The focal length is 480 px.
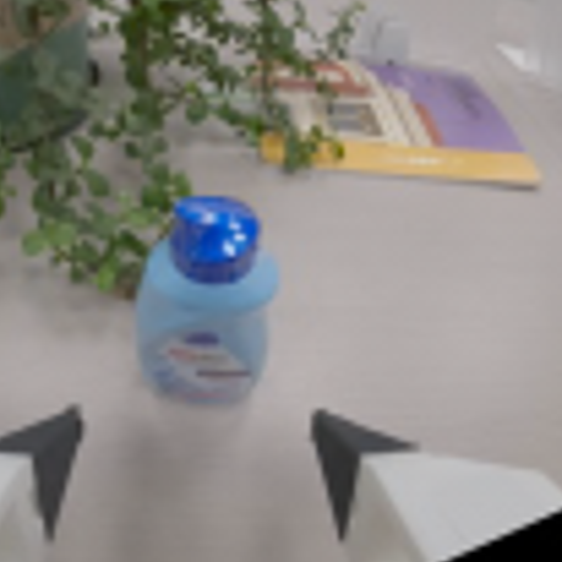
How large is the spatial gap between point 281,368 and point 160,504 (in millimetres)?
89

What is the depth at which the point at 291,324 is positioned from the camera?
0.256m

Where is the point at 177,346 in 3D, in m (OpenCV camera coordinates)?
(-0.038, 0.025, 0.174)

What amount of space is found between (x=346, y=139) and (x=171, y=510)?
0.297 m

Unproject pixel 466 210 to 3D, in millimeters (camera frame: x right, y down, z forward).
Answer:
(144, -48, 345)

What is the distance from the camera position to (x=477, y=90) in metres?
0.463

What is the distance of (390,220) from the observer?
1.056 feet

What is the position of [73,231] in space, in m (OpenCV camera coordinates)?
(-0.098, -0.022, 0.211)

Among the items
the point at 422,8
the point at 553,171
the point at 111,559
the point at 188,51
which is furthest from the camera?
the point at 422,8

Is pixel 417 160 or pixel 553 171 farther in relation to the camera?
pixel 553 171

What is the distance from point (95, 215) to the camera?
0.740 ft

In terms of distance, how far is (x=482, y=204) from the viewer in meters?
0.354

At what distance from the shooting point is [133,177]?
310 millimetres

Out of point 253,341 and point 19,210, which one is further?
point 19,210

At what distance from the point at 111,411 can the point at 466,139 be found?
14.30 inches

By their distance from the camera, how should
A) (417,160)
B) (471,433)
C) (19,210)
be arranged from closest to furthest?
(471,433)
(19,210)
(417,160)

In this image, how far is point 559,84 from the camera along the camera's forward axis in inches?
21.81

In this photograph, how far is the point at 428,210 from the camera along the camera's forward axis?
33.7 cm

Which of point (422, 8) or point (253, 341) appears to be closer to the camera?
point (253, 341)

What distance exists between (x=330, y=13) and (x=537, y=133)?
0.264 metres

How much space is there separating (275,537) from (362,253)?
0.177m

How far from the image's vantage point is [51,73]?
0.655ft

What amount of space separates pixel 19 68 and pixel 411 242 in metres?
0.260
